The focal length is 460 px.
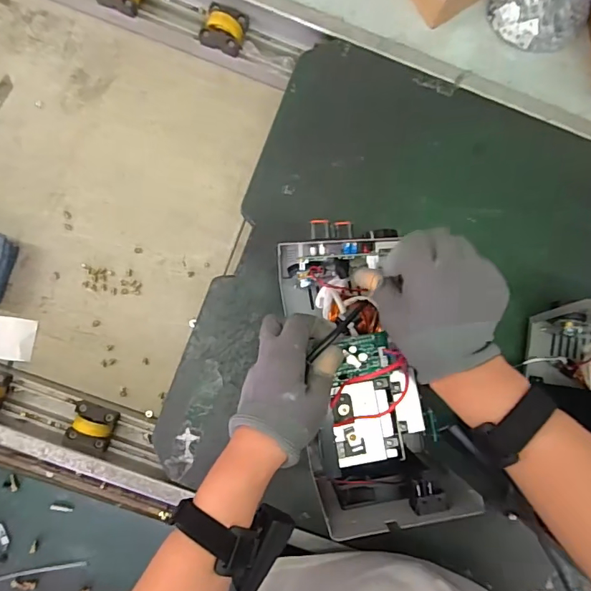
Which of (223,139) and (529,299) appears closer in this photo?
(529,299)

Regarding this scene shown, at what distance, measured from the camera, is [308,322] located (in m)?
0.403

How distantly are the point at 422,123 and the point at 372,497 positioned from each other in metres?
0.454

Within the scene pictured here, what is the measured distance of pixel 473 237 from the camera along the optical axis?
1.983 ft

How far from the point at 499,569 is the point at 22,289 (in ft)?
2.483

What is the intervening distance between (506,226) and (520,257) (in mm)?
45

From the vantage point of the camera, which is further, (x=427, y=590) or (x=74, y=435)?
(x=74, y=435)

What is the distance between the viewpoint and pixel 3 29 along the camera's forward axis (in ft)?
2.301

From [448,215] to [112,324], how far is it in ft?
1.565

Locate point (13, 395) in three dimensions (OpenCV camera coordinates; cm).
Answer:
(-38.0, 13.8, 62.4)

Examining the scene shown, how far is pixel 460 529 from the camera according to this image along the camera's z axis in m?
0.617

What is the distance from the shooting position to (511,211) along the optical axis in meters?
0.608

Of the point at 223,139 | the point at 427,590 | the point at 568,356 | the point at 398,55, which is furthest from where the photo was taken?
the point at 223,139

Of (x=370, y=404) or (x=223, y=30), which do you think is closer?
(x=370, y=404)

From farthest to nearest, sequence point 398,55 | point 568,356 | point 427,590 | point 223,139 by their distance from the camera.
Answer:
point 223,139 → point 398,55 → point 568,356 → point 427,590

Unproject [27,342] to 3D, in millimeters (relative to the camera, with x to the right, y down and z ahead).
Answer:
(-371, 68, 647)

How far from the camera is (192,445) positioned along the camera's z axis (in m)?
0.560

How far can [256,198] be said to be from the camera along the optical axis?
0.600 meters

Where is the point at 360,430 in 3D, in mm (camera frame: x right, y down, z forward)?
(62, 130, 431)

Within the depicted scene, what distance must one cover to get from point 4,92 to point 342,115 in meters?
0.481

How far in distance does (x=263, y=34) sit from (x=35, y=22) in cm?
32.7

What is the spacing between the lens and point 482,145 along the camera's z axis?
608mm

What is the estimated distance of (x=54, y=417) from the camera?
0.613 meters
